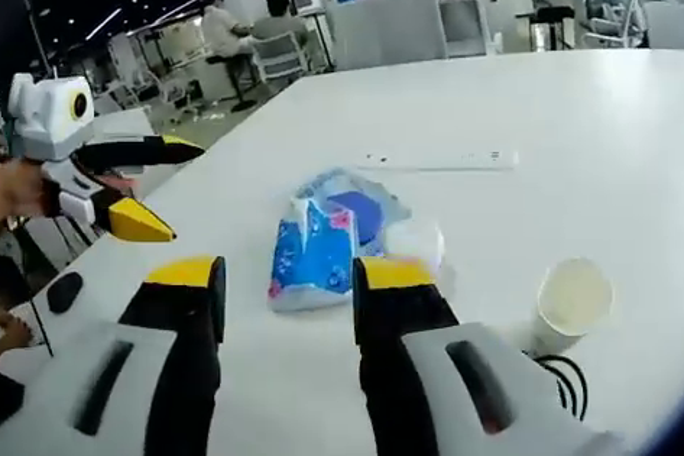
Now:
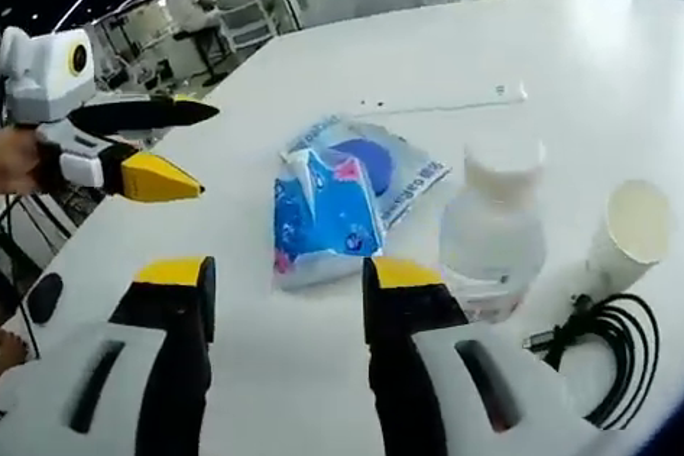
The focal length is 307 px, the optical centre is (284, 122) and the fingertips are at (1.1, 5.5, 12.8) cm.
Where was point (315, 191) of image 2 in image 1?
[310, 235]
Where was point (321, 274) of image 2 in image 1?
[306, 302]
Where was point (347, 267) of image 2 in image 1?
[328, 299]
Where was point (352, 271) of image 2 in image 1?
[332, 302]
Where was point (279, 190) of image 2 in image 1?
[282, 229]
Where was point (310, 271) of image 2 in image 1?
[297, 299]
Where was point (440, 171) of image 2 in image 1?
[418, 229]
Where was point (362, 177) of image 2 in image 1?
[351, 227]
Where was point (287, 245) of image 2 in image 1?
[281, 276]
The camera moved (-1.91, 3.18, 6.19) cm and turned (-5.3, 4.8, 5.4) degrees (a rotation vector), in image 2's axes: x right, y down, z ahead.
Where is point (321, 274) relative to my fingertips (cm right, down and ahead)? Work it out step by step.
Same point in image 1: (306, 302)
Lens distortion: large, but it mostly cancels out here
With the camera's turn undone = (306, 302) rotated by (5.3, -4.8, -5.4) degrees = (295, 264)
Parallax in x = 295 - 321 = -26 px
Pixels from centre = 295 - 284 = 11 px
Depth = (focal length · move right - pixels from centre · move ahead) / parallax = (307 · (-1.91) - 11 · 6.19) / (-26) = (-586.37 - 68.09) / (-26) = -654.46 / (-26) = 25.2 cm
Right of the camera ≈ 3.4 cm
Down from the camera ≈ 13.8 cm
Offset = (right, down, depth) - fingertips = (3.4, 13.8, 25.2) - (1.1, 5.5, 12.8) = (2.3, 8.3, 12.4) cm
Between the fingers? no
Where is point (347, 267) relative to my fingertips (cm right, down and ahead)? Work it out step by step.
Same point in image 1: (328, 299)
Lens distortion: too large to triangulate
Estimated depth ≈ 23.6 cm
Right of the camera ≈ 5.4 cm
Down from the camera ≈ 12.3 cm
Offset = (right, down, depth) - fingertips = (5.4, 12.3, 23.6) - (1.1, 5.5, 12.8) = (4.3, 6.8, 10.8) cm
Between the fingers? no
